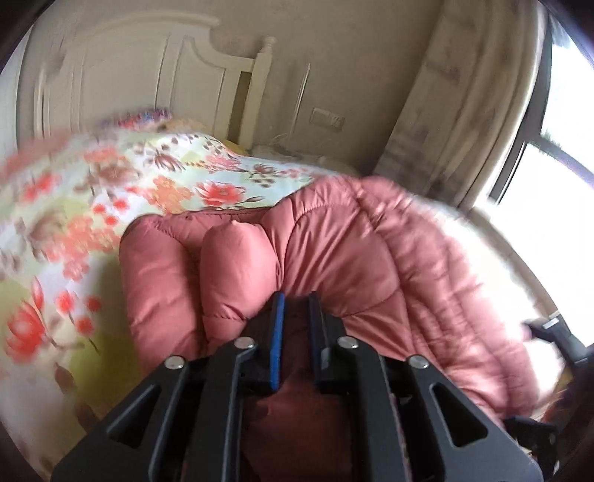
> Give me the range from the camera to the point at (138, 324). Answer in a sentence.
The point at (138, 324) appears at a camera distance of 9.3 centimeters.
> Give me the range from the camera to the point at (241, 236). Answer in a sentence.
The point at (241, 236) appears at a camera distance of 12.4 centimeters.
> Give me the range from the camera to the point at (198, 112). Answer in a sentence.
The point at (198, 112) appears at a camera distance of 86.5 centimeters.
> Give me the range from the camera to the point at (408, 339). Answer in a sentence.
The point at (408, 339) appears at a camera distance of 11.5 centimeters.
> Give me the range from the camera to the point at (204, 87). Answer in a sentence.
The point at (204, 87) appears at a camera distance of 79.5 centimeters.
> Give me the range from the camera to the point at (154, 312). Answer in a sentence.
The point at (154, 312) appears at a camera distance of 10.0 centimeters.
